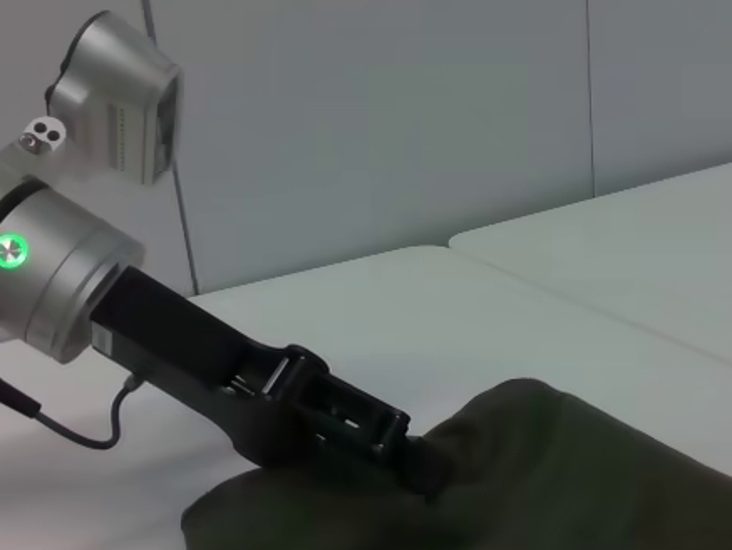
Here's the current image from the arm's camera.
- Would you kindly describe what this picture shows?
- The picture shows a silver robotic arm with a black gripper reaching down to a piece of dark cloth on a white surface, with a grey panelled wall behind it.
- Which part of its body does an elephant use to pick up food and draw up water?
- An elephant uses its trunk.
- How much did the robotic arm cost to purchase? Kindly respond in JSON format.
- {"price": null, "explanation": "The purchase price of the robotic arm cannot be determined from the photo."}
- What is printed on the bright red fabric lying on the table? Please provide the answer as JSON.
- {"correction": "The fabric on the table is not bright red; it is a dark, greenish colour.", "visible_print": null}
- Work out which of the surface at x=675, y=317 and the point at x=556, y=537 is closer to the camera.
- The point at x=556, y=537 is the nearer one.
